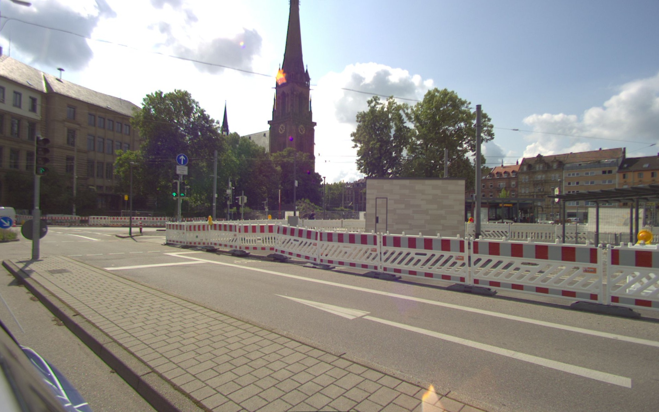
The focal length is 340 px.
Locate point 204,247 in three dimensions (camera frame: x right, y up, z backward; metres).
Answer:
(-5.55, -1.93, -15.85)

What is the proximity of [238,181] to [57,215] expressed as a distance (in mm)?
29883

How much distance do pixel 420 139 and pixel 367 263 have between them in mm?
41037

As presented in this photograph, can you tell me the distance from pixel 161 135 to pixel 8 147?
21.0 m

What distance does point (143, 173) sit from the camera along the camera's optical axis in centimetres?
5192

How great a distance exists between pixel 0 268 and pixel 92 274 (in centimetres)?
379

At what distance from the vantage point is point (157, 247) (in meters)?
16.4

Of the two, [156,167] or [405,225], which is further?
[156,167]

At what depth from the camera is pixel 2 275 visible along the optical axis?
7.91 meters

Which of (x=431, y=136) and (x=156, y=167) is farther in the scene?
(x=156, y=167)

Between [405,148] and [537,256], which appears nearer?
[537,256]

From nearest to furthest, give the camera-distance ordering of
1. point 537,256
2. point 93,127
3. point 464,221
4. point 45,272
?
1. point 537,256
2. point 45,272
3. point 464,221
4. point 93,127

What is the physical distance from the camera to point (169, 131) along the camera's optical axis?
50.8 metres

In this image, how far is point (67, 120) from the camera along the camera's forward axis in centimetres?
5560

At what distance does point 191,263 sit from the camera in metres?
10.4

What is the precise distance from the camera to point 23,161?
167 ft

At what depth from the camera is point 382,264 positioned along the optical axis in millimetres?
11684

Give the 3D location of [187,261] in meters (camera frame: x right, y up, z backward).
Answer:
(-4.37, -1.76, -10.91)

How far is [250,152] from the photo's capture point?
63222 millimetres

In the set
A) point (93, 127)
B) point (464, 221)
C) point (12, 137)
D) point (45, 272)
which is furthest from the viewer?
point (93, 127)

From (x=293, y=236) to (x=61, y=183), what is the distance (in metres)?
52.3

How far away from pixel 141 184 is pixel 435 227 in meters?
49.2

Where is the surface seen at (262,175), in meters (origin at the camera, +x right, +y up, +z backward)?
(-11.26, 5.09, -61.70)
